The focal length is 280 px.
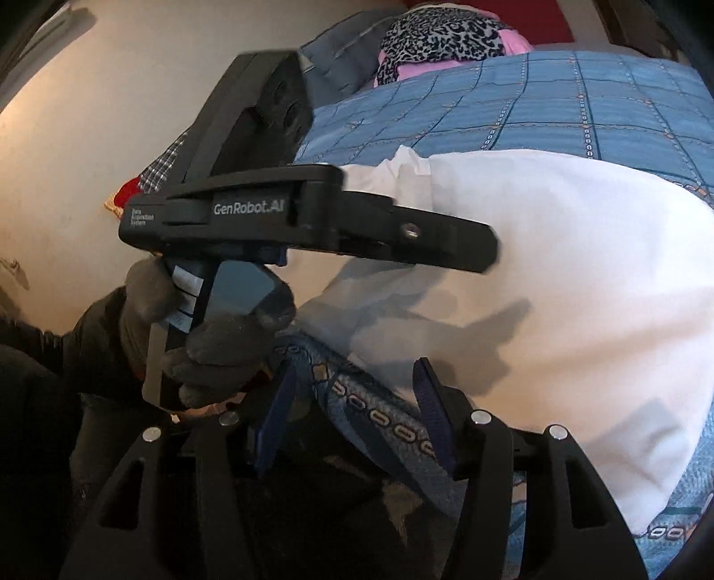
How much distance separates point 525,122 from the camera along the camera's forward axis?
24.9 cm

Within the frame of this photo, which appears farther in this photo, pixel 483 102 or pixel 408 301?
pixel 483 102

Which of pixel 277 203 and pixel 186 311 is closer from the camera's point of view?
pixel 277 203

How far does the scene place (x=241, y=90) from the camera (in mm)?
76

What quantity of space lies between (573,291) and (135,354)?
23.9cm

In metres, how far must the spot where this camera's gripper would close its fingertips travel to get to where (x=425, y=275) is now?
0.074

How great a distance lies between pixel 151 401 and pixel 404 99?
0.763 meters

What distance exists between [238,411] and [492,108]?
48.4cm

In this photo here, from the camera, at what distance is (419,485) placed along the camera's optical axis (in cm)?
10.4

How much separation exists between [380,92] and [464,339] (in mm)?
845

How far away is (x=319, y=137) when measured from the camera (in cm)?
66.1

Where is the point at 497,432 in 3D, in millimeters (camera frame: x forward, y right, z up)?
(65, 42, -40)

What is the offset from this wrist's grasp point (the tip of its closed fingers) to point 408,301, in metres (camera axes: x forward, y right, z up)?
(0.034, 0.033, 0.032)

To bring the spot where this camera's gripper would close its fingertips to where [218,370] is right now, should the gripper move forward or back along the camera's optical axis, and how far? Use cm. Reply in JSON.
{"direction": "back", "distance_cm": 2.1}

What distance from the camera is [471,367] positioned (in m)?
0.120

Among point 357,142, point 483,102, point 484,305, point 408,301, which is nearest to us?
point 484,305

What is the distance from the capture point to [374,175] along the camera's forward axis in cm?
30.7

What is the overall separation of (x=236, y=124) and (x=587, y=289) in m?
0.171

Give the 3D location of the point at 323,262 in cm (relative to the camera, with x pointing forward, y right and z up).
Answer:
(23.8, -2.6, 2.8)

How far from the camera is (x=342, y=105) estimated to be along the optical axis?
790 millimetres

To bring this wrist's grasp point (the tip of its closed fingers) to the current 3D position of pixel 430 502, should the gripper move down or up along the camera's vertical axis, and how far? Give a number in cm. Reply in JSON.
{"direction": "down", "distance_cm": 6.3}

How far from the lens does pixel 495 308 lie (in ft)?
0.423

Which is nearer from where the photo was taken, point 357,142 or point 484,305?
point 484,305

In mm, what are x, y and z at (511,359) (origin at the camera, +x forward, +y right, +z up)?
(110, 74, -30)

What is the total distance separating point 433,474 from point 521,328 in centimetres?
8.0

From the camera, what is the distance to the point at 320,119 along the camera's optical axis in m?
0.840

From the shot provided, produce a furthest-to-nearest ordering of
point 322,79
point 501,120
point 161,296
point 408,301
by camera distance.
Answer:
point 322,79
point 501,120
point 408,301
point 161,296
